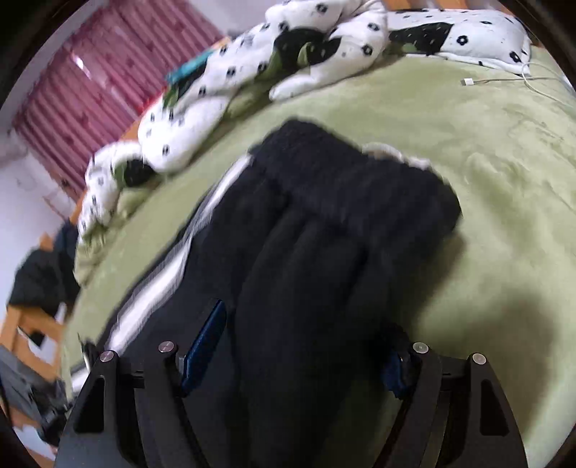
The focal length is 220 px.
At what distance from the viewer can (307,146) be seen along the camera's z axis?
0.398 feet

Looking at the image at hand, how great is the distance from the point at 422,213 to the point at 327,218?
0.042 meters

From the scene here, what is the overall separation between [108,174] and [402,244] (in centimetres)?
85.3

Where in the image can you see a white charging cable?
[503,79]

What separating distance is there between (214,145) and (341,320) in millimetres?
548

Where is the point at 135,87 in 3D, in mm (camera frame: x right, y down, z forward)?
(-1545, -1557, 1355)

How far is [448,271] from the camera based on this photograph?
0.086 m

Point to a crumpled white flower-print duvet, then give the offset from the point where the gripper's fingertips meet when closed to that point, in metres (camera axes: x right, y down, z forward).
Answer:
[288, 58], offset (-0.009, -0.447, 0.230)

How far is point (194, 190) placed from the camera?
0.363m

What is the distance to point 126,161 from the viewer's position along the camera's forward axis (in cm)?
52.0

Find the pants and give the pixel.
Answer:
[324,223]

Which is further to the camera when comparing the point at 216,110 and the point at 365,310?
the point at 216,110

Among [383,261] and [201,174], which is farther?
[201,174]

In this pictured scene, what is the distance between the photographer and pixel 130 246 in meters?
0.422

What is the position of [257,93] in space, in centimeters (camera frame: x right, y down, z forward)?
(-8.4, -37.8, 45.4)

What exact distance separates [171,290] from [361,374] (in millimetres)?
168

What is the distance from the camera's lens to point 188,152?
0.491m

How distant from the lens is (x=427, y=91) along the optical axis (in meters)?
0.180

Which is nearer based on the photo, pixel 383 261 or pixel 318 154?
pixel 383 261

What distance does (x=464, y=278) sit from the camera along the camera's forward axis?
0.259ft
